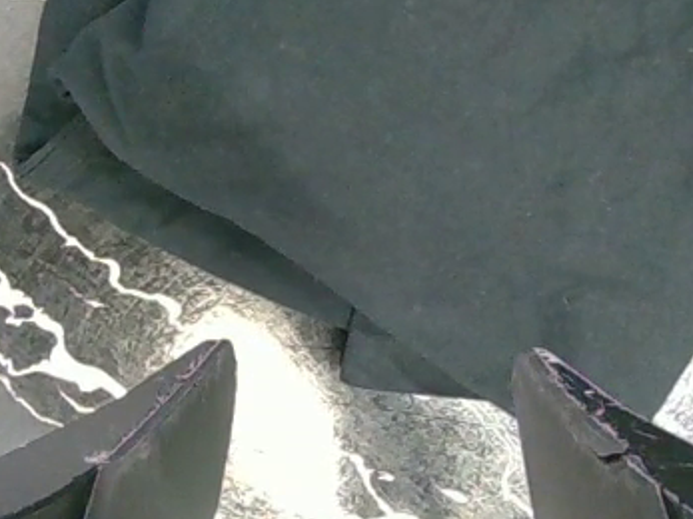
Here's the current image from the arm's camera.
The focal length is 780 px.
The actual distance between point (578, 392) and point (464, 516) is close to 20.0 cm.
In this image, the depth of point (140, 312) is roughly 27.3 cm.
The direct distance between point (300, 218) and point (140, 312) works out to 7.3 cm.
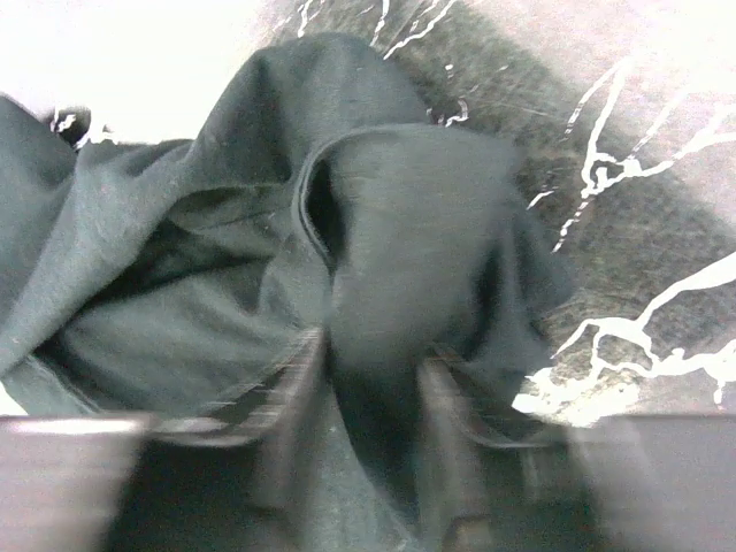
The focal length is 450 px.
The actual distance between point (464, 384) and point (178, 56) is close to 17.6 cm.
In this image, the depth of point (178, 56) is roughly 18.4 cm.
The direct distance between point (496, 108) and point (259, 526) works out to 13.9 cm.
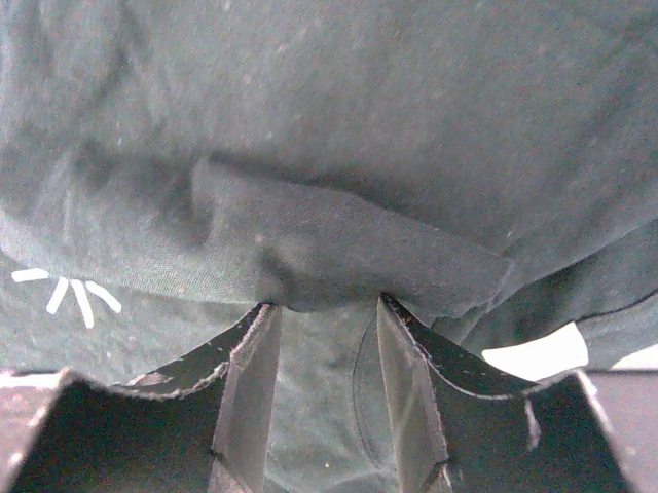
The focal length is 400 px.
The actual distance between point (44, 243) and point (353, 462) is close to 17.3 cm.
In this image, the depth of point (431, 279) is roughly 13.8 cm.
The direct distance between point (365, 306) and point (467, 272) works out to 4.4 cm.
